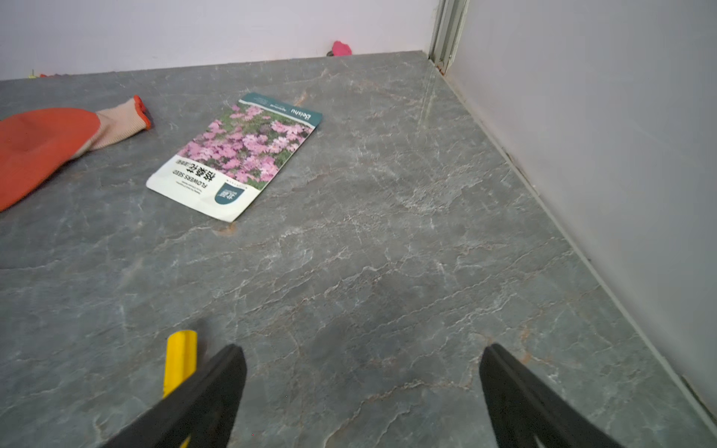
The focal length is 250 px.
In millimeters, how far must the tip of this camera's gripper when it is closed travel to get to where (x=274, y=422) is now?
103

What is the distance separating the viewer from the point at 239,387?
0.093m

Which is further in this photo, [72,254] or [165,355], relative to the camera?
[72,254]

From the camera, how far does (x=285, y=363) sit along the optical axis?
0.562 feet

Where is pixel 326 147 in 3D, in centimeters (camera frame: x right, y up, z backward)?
(-4.0, 7.7, -29.4)

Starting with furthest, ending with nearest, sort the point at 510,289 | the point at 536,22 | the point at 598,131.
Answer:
1. the point at 536,22
2. the point at 598,131
3. the point at 510,289

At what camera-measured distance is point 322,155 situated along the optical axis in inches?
11.27

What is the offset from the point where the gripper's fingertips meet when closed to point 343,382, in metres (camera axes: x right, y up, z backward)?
(-0.012, -0.051, -0.072)

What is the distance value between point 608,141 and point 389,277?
231 millimetres

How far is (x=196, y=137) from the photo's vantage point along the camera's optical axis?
292mm

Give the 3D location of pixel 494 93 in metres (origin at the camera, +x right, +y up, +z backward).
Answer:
(0.190, 0.163, -0.355)

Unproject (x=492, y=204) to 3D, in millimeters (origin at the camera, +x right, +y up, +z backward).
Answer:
(134, 12, -256)

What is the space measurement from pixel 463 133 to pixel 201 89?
366 mm

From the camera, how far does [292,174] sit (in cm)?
26.9

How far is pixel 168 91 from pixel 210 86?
5.4cm

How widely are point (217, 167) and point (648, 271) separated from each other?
400 mm

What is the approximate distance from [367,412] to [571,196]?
0.271m

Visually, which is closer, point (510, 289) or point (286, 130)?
point (510, 289)

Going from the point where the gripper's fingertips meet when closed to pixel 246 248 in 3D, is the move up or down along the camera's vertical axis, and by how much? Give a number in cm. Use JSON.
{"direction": "up", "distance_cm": 2.6}

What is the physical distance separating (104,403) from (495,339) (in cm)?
26.1

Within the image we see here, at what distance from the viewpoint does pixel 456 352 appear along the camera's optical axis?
18.0 centimetres

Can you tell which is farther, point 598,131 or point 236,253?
point 598,131

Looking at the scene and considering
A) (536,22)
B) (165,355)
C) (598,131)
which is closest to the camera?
(165,355)

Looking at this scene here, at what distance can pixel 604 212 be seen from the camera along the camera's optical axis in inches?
9.17

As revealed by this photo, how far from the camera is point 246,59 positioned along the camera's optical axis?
1.330ft

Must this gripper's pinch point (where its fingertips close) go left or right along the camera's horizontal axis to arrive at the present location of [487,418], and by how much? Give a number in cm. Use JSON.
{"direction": "right", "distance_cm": 8.0}

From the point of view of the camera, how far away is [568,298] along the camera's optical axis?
0.671ft
